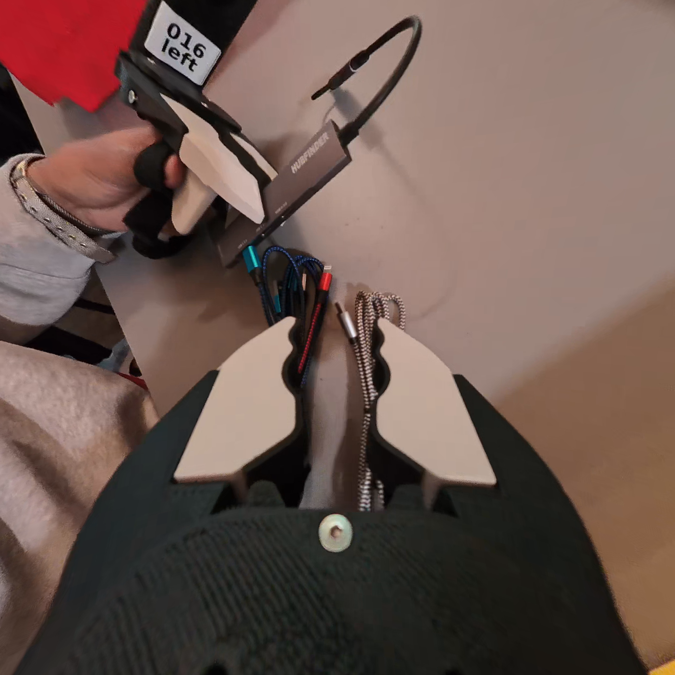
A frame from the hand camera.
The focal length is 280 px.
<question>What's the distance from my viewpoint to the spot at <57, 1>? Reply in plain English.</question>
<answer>The spot at <57, 1> sits about 9.5 inches away.</answer>
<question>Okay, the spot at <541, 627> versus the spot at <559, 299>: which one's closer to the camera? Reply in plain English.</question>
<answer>That would be the spot at <541, 627>.</answer>
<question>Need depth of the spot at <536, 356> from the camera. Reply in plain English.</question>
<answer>The camera is 6.8 inches from the spot at <536, 356>.</answer>
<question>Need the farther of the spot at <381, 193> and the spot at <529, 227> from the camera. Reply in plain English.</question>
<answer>The spot at <381, 193> is further.</answer>
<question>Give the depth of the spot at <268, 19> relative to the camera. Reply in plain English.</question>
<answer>Estimated at 10.8 inches.</answer>
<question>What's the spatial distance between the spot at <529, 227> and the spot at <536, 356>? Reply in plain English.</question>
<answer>It comes to 3.3 inches.</answer>
